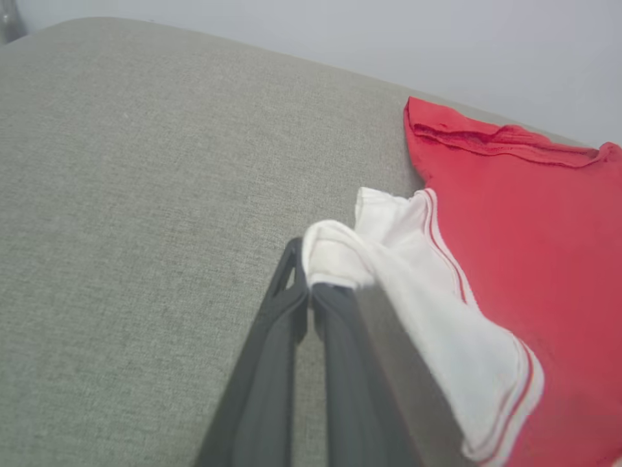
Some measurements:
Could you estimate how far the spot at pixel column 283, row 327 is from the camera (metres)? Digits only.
0.070
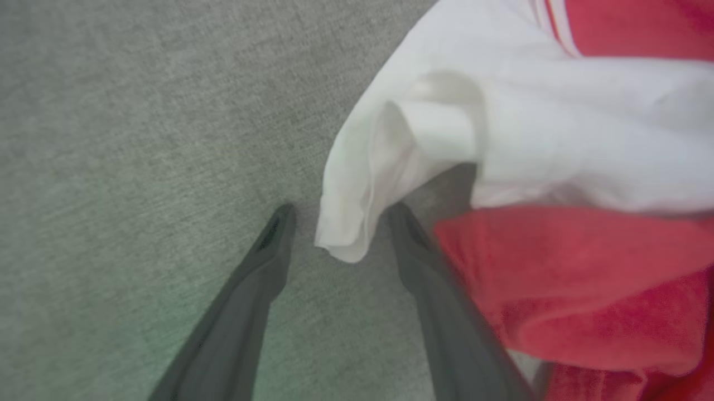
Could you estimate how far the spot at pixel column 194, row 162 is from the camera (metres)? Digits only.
0.087
